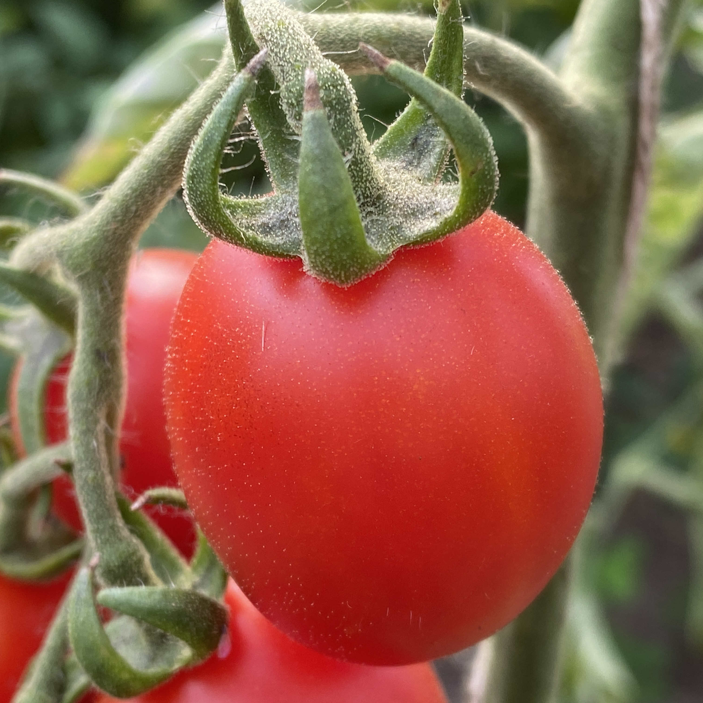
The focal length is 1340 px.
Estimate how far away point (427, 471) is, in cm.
10.5
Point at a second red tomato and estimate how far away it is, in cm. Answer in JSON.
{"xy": [143, 388], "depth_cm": 14.7}
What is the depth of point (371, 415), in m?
0.105
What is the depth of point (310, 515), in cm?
10.7
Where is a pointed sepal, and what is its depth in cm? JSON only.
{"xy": [329, 201], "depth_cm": 10.2}
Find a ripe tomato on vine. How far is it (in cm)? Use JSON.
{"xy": [386, 436], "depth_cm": 10.5}
